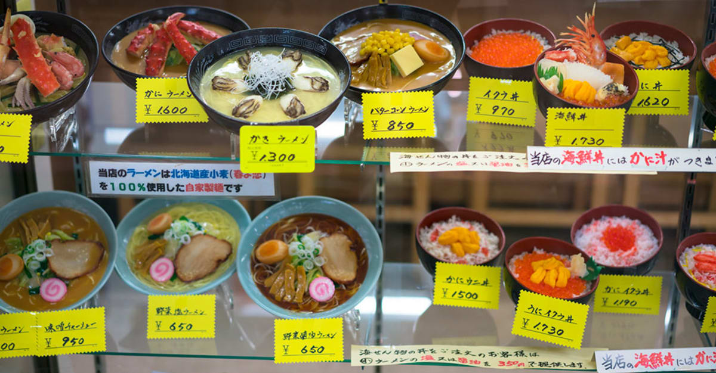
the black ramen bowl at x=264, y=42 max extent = 0.2 m.
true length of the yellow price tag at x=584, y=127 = 0.1 m.
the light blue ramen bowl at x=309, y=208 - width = 0.2 m.
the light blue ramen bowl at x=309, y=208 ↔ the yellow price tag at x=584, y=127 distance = 0.5 m.
